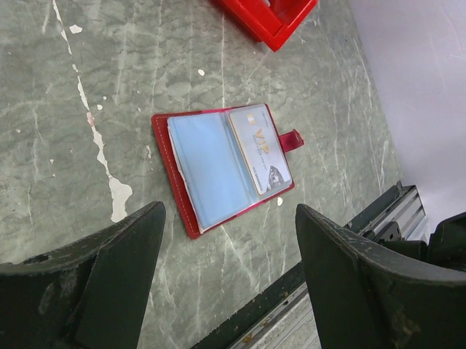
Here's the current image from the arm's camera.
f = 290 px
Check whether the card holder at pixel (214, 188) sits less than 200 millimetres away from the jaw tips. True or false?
True
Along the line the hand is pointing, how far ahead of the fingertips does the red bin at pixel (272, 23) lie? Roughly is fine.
Still 0.24 metres.
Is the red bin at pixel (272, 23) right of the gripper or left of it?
Right, judging by the image.
